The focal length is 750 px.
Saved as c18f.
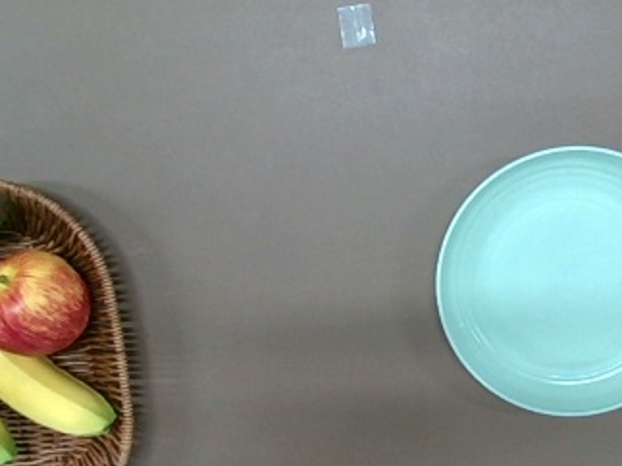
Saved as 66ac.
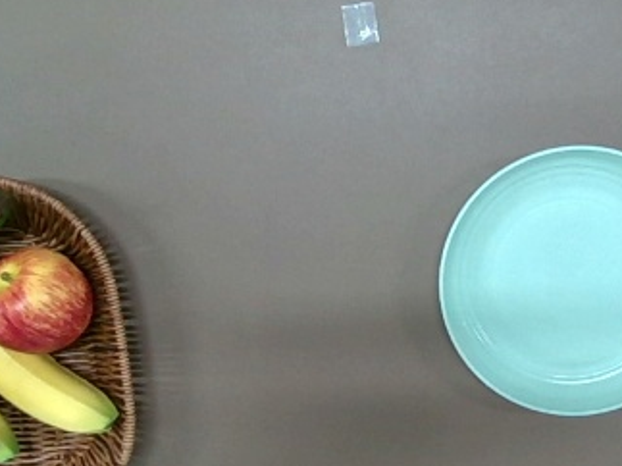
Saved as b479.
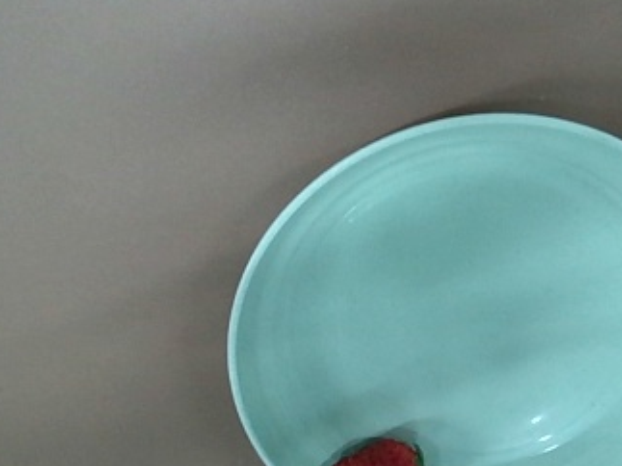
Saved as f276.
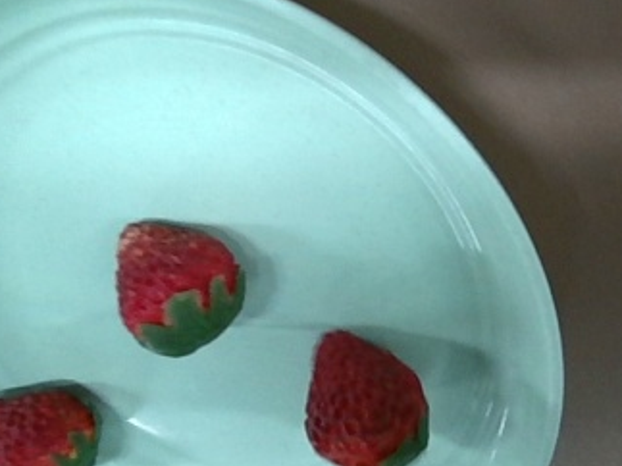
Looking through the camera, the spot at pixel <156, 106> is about 18.9 centimetres away.
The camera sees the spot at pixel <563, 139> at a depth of 16.5 centimetres.
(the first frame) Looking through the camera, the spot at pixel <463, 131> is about 54.2 centimetres away.
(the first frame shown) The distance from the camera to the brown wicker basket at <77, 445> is 60.3 centimetres.
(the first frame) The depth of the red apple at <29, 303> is 54.0 centimetres.
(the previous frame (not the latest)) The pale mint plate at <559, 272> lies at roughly 28.4 centimetres from the camera.
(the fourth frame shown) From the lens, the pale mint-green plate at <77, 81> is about 19.2 centimetres away.
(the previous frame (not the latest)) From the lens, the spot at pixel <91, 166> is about 29.2 centimetres away.
